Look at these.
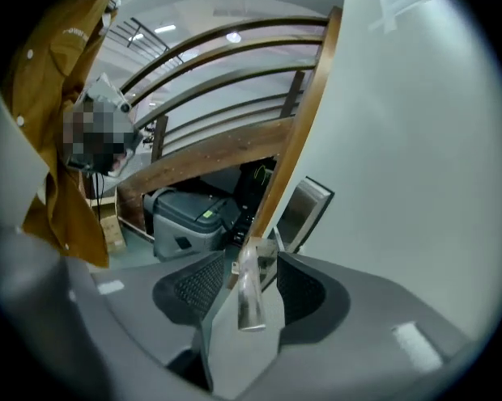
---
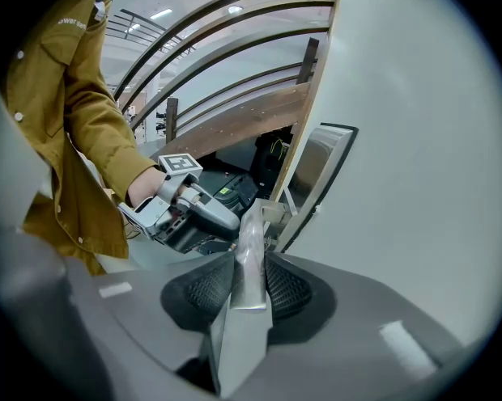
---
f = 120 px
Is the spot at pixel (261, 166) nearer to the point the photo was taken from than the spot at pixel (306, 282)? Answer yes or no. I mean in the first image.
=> No.
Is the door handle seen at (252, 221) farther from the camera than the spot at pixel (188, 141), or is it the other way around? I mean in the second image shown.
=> spot at pixel (188, 141)
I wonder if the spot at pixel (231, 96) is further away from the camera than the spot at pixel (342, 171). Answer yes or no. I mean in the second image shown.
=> Yes.
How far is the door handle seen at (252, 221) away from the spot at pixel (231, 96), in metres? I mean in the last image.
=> 2.156
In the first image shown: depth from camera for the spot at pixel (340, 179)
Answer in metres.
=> 0.114
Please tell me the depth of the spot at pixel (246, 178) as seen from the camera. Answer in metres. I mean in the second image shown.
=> 0.967
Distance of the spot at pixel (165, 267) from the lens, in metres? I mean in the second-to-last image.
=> 0.063
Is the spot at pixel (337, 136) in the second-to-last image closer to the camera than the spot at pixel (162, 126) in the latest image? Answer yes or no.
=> Yes.
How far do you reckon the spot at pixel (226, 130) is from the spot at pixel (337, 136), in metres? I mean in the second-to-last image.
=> 2.039
